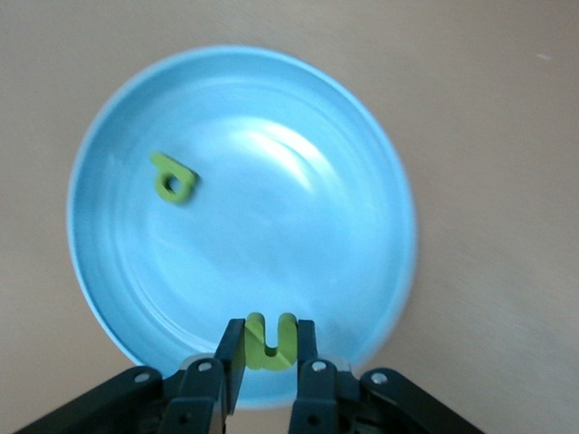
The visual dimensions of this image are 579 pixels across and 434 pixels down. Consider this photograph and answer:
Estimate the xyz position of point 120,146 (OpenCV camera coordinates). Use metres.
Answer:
(-0.103, -0.045, 0.210)

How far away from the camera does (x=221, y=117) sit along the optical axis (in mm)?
204

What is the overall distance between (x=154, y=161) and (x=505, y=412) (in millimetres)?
254

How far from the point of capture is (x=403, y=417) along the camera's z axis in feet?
0.31

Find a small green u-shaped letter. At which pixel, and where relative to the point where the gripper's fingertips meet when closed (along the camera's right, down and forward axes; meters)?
(256,347), offset (-0.005, -0.008, -0.016)

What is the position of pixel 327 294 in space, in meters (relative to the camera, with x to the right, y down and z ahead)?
(0.020, 0.043, 0.203)

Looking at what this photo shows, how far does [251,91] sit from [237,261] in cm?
9.9

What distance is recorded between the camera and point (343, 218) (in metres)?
0.20

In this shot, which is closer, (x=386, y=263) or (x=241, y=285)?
(x=386, y=263)

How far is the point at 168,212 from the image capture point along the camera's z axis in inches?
8.62

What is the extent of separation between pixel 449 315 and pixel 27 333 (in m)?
0.29

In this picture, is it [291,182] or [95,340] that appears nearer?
[291,182]

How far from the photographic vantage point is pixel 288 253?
0.21 meters

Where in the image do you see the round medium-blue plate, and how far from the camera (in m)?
[298,118], 0.194 m

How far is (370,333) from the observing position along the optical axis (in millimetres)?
189

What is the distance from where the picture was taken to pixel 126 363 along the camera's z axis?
241mm

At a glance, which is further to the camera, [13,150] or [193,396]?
[13,150]

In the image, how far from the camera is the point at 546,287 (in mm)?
190

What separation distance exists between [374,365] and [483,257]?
0.09 m

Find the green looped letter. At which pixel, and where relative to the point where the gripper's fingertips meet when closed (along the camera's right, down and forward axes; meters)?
[174, 182], offset (-0.062, -0.086, 0.051)
